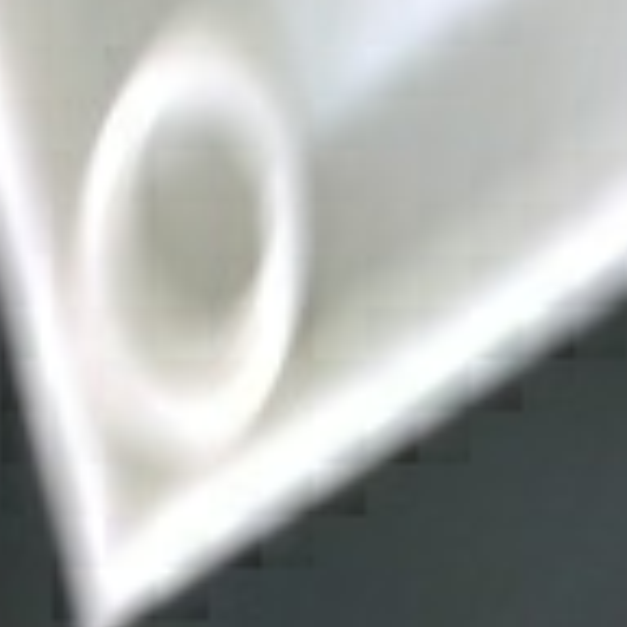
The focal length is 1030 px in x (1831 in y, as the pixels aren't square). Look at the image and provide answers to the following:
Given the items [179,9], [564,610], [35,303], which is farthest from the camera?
[564,610]

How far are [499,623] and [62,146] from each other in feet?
0.305

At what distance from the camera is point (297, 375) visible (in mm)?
162

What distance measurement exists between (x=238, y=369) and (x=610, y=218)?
55mm

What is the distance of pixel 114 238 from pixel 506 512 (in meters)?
0.079

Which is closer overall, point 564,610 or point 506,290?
point 506,290

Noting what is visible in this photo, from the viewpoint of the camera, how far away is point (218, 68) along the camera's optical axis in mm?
145

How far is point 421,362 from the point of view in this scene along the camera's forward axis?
0.147 meters

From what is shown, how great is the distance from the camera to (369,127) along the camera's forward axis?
0.174 m

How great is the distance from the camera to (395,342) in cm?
15.2

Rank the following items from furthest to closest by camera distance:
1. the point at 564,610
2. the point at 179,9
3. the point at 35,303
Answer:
the point at 564,610, the point at 179,9, the point at 35,303

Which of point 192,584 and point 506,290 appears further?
point 192,584

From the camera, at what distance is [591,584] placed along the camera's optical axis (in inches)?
7.53

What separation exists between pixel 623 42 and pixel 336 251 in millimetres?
52

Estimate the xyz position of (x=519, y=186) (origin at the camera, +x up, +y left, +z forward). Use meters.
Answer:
(0.012, -0.035, 0.174)

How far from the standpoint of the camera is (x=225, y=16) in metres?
0.171

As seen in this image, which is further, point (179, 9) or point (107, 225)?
point (179, 9)

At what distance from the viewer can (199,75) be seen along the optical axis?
0.475ft

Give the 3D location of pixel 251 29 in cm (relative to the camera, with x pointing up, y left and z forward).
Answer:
(2.6, 1.0, 17.1)

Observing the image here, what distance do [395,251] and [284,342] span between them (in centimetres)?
3.2

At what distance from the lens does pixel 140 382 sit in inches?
5.96

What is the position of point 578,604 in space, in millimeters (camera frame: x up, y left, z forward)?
(-31, -49, 192)

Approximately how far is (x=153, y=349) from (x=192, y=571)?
0.038 meters
